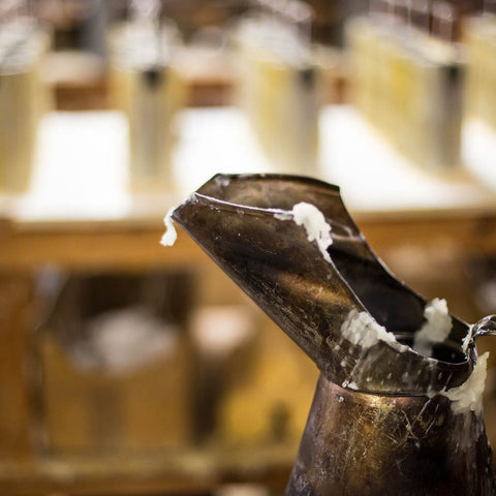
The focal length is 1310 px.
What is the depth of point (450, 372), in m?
1.387
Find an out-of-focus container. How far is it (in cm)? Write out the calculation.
Pixel: (117, 366)
Endpoints: (94, 455), (140, 275)
Apparent size = sqrt((140 - 94)^2 + (455 - 275)^2) = 186 px
Actual size ≈ 37.0 cm
Depth = focal length * actual size / apparent size = 1310 * 37.0 / 186 = 260.6 cm
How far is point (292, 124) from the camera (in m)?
2.497
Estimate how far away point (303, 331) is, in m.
1.402
